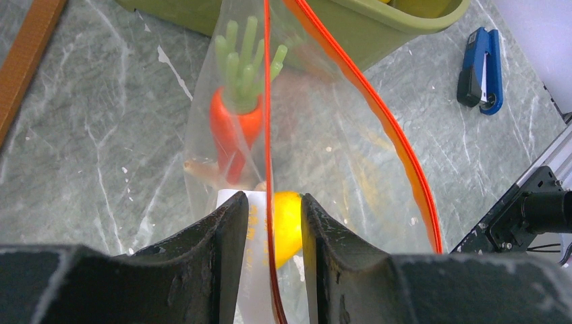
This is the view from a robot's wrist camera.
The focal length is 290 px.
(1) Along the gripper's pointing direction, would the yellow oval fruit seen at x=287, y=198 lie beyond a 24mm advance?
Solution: Yes
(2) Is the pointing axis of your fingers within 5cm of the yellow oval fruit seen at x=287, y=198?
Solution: No
